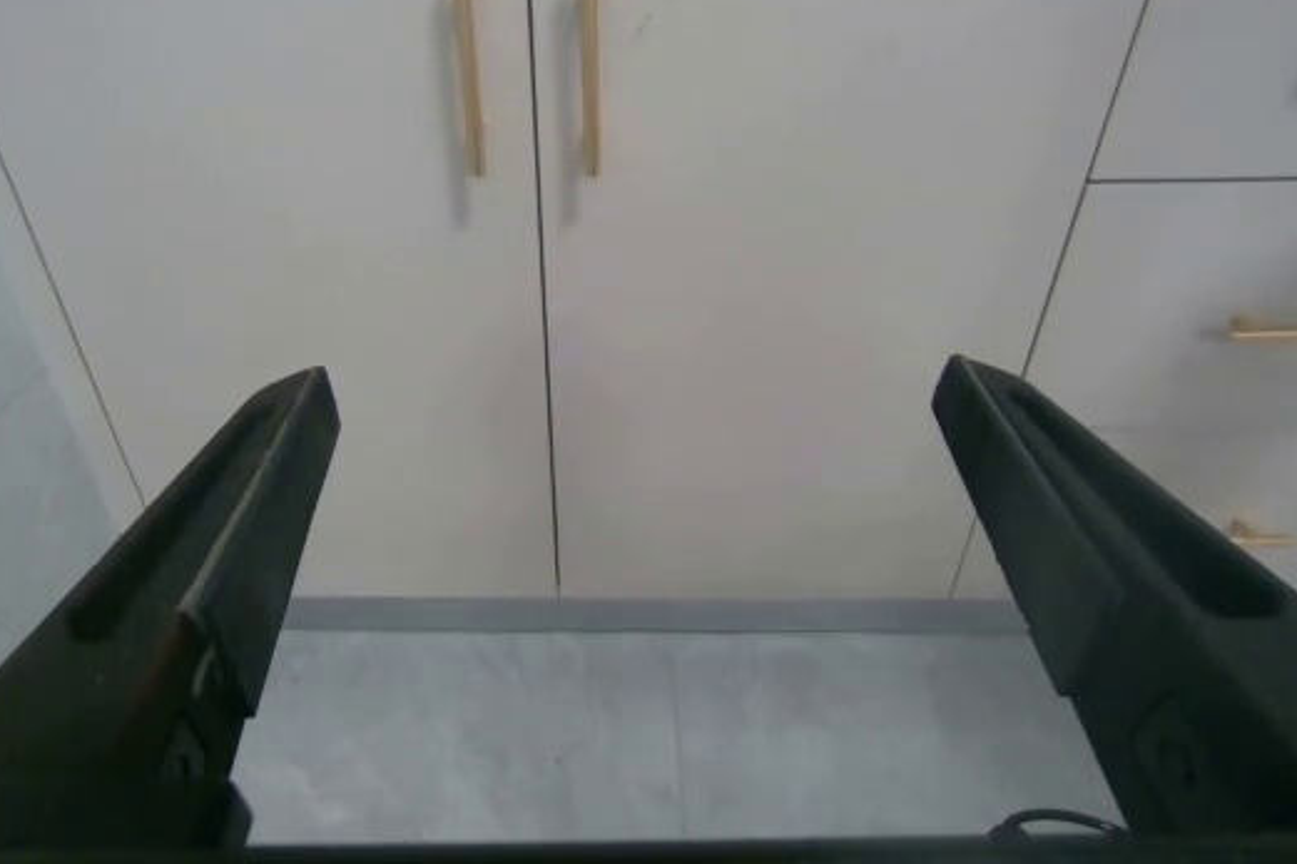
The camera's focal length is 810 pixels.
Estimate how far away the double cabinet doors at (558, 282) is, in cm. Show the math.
Real span ≈ 80.6 cm
Opposite edges: (56, 282), (1049, 282)
Apparent span = 1049 − 56 = 993 px
Distance = focal length × real span / apparent span = 810 × 80.6 / 993 = 65.7 cm
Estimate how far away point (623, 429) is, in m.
0.742
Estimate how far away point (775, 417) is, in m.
0.732
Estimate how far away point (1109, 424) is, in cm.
73.7
